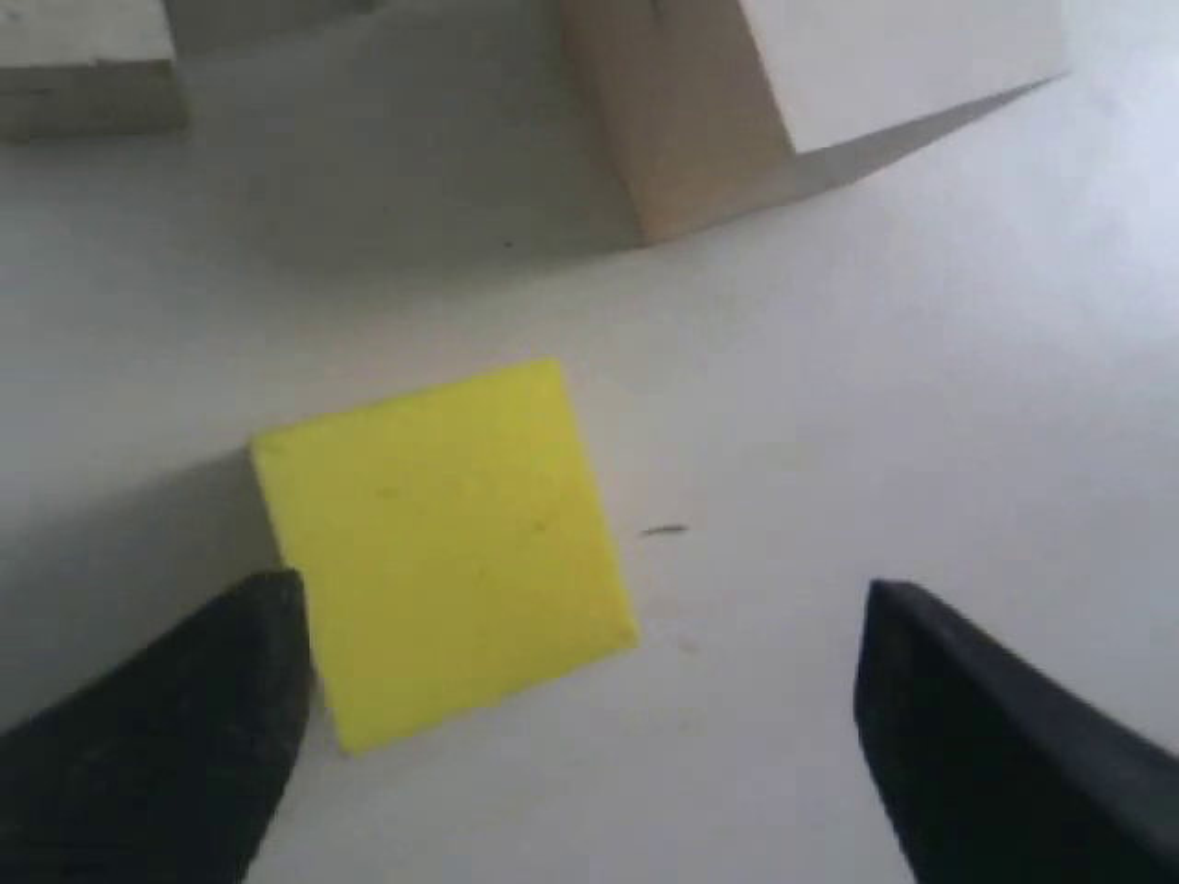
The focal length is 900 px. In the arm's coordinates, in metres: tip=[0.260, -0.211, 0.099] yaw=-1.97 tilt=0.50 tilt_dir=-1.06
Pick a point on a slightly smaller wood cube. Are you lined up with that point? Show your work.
Slightly smaller wood cube: pixel (87, 65)
Going straight down, the gripper lands at: (503, 577)
Offset right in the image ≈ -0.076 m
Offset up in the image ≈ 0.099 m
Image right, in the arm's axes = (cos(yaw), sin(yaw)) = (cos(-1.97), sin(-1.97)) = (-0.389, -0.921)
Image up, in the arm's axes = (-sin(yaw), cos(yaw)) = (0.921, -0.389)
Move = offset right · image right + offset up · image up = -0.076 · (-0.389, -0.921) + 0.099 · (0.921, -0.389) = (0.121, 0.031) m
Target = tip + move = (0.260, -0.211) + (0.121, 0.031) = (0.381, -0.180) m
Distance to move = √(0.121² + 0.031²) = 0.125 m
Lined up (within 0.02 m)? 0.125 ≥ 0.02, so no
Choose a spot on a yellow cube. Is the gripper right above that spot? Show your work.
Yellow cube: pixel (435, 514)
Going straight down, the gripper lands at: (503, 577)
Offset right in the image ≈ -0.013 m
Offset up in the image ≈ 0.012 m
Image right, in the arm's axes = (cos(yaw), sin(yaw)) = (cos(-1.97), sin(-1.97)) = (-0.389, -0.921)
Image up, in the arm's axes = (-sin(yaw), cos(yaw)) = (0.921, -0.389)
Move = offset right · image right + offset up · image up = -0.013 · (-0.389, -0.921) + 0.012 · (0.921, -0.389) = (0.016, 0.007) m
Target = tip + move = (0.260, -0.211) + (0.016, 0.007) = (0.276, -0.204) m
Distance to move = √(0.016² + 0.007²) = 0.017 m
Lined up (within 0.02 m)? 0.017 < 0.02, so yes
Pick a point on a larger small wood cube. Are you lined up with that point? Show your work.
Larger small wood cube: pixel (743, 105)
Going straight down, the gripper lands at: (503, 577)
Offset right in the image ≈ 0.052 m
Offset up in the image ≈ 0.096 m
Image right, in the arm's axes = (cos(yaw), sin(yaw)) = (cos(-1.97), sin(-1.97)) = (-0.389, -0.921)
Image up, in the arm's axes = (-sin(yaw), cos(yaw)) = (0.921, -0.389)
Move = offset right · image right + offset up · image up = 0.052 · (-0.389, -0.921) + 0.096 · (0.921, -0.389) = (0.068, -0.085) m
Target = tip + move = (0.260, -0.211) + (0.068, -0.085) = (0.328, -0.296) m
Distance to move = √(0.068² + (-0.085)²) = 0.109 m
Lined up (within 0.02 m)? 0.109 ≥ 0.02, so no
